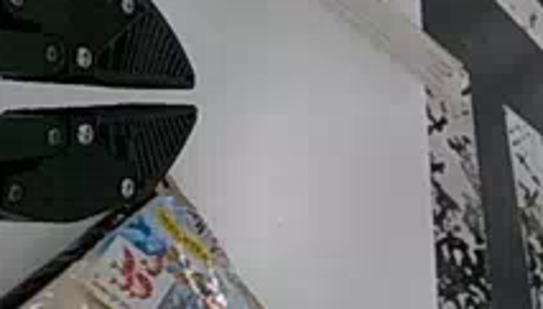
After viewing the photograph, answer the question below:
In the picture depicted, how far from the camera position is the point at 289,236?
1.386ft

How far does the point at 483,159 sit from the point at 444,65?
1820 mm

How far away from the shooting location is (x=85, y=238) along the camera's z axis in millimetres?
307

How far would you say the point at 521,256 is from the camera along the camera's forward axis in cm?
222.7

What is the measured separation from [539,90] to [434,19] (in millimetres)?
1080

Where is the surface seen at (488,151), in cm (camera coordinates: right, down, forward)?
(95.6, -0.5, 234.4)

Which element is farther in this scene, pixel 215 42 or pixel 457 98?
pixel 457 98

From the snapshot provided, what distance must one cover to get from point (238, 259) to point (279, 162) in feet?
0.28

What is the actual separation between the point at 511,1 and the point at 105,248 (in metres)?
3.57

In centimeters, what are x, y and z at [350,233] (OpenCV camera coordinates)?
(6.7, 6.6, 46.7)

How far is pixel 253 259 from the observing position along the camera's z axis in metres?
0.39

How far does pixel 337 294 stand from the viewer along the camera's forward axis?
0.43 metres

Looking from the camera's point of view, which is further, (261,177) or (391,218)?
(391,218)

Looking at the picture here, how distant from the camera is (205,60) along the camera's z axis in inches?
16.72

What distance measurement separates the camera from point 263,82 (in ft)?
1.50

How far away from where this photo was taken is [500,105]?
261.6cm
